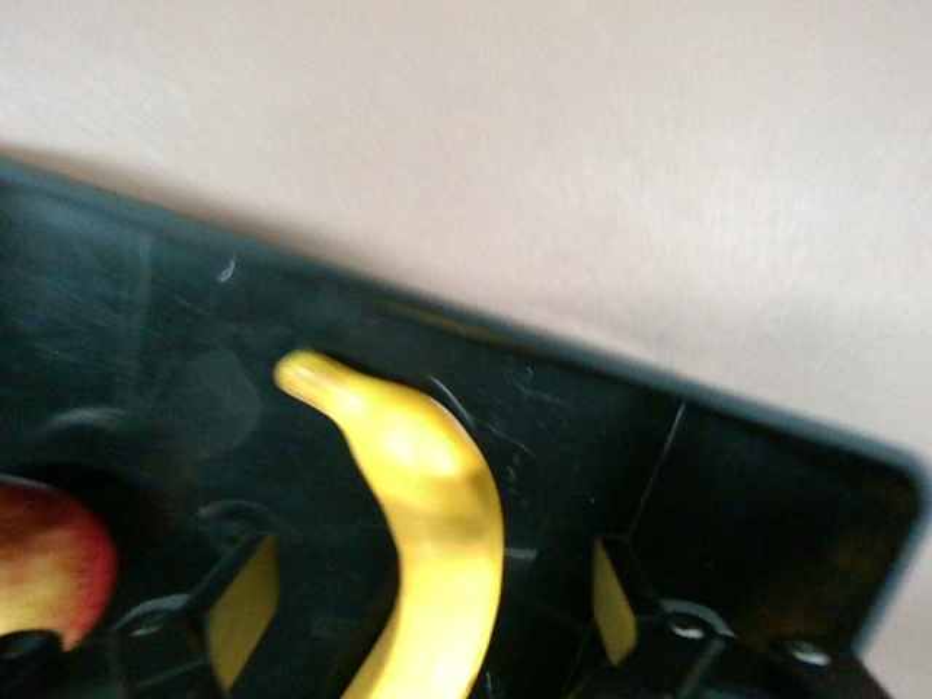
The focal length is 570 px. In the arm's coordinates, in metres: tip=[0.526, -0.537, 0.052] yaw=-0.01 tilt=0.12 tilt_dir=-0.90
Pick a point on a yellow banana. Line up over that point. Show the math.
Yellow banana: pixel (425, 472)
Where the gripper would land: (434, 540)
Error right in the image ≈ -0.002 m
Error up in the image ≈ 0.022 m
Image right, in the arm's axes = (cos(yaw), sin(yaw)) = (cos(-0.01), sin(-0.01)) = (1.000, -0.010)
Image up, in the arm's axes = (-sin(yaw), cos(yaw)) = (0.010, 1.000)
Move = error right · image right + error up · image up = -0.002 · (1.000, -0.010) + 0.022 · (0.010, 1.000) = (-0.002, 0.022) m
Target = tip + move = (0.526, -0.537) + (-0.002, 0.022) = (0.524, -0.515) m
Length of the move = √((-0.002)² + 0.022²) = 0.022 m
Lined up already (within 0.02 m)? 0.022 ≥ 0.02, so no
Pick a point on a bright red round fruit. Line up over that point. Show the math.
Bright red round fruit: pixel (56, 546)
Where the gripper would land: (434, 540)
Error right in the image ≈ -0.117 m
Error up in the image ≈ 0.004 m
Image right, in the arm's axes = (cos(yaw), sin(yaw)) = (cos(-0.01), sin(-0.01)) = (1.000, -0.010)
Image up, in the arm's axes = (-sin(yaw), cos(yaw)) = (0.010, 1.000)
Move = error right · image right + error up · image up = -0.117 · (1.000, -0.010) + 0.004 · (0.010, 1.000) = (-0.117, 0.005) m
Target = tip + move = (0.526, -0.537) + (-0.117, 0.005) = (0.409, -0.532) m
Length of the move = √((-0.117)² + 0.005²) = 0.117 m
Lined up already (within 0.02 m)? 0.117 ≥ 0.02, so no
